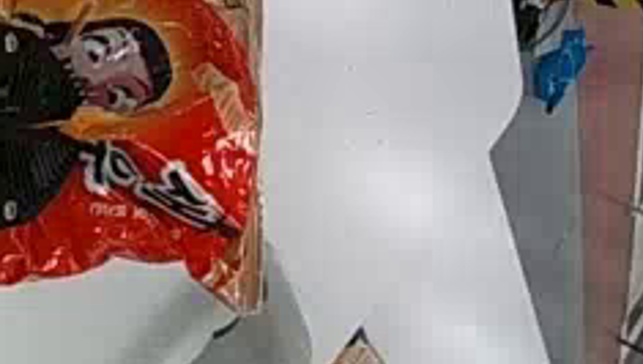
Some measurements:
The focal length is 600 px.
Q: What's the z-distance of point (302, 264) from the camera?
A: around 20.2 inches
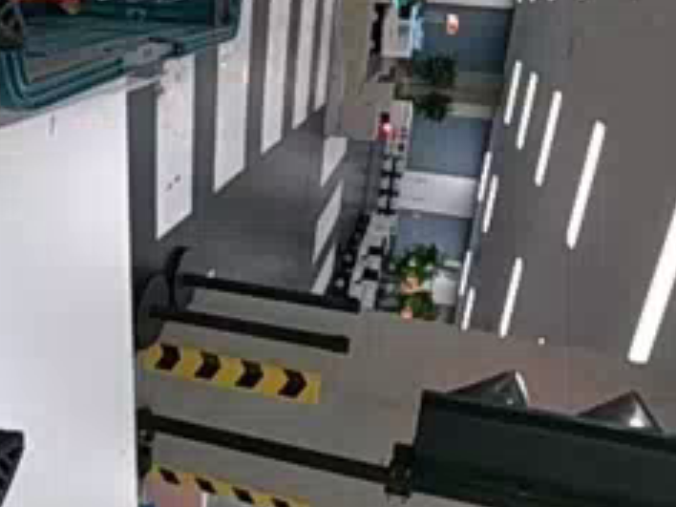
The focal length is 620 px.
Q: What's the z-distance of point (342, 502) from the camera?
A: around 109.9 inches
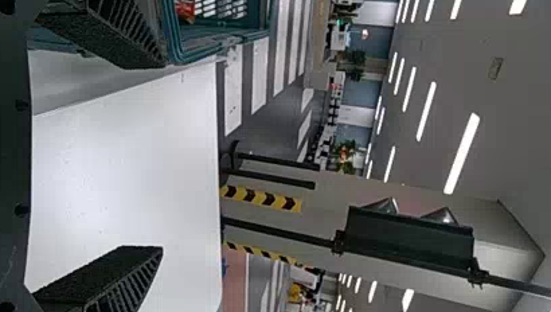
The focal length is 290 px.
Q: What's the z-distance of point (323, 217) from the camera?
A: around 105.4 inches
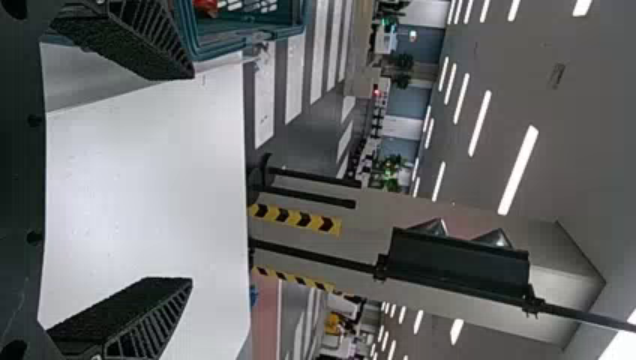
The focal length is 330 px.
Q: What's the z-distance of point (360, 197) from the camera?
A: around 126.1 inches
